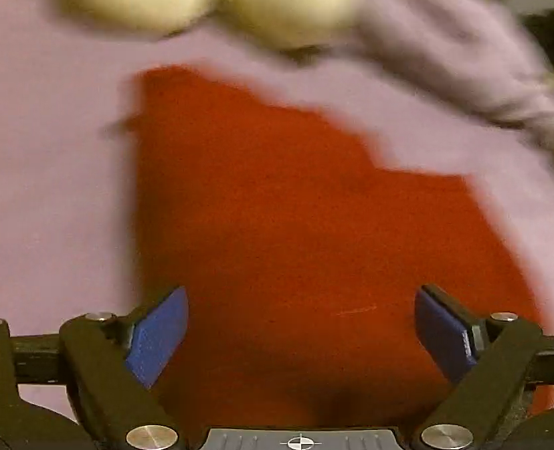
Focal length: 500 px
Query: How far from the camera would you say pixel (x=104, y=204) is?
Result: Roughly 321 mm.
Query: What's the distance to pixel (x=102, y=294) from the camera position?
Result: Roughly 277 mm.
Query: How far does pixel (x=79, y=373) lie from the point of view of this shot?
Result: Roughly 81 mm.
Query: Let me know the depth of pixel (x=426, y=2).
Result: Roughly 663 mm.
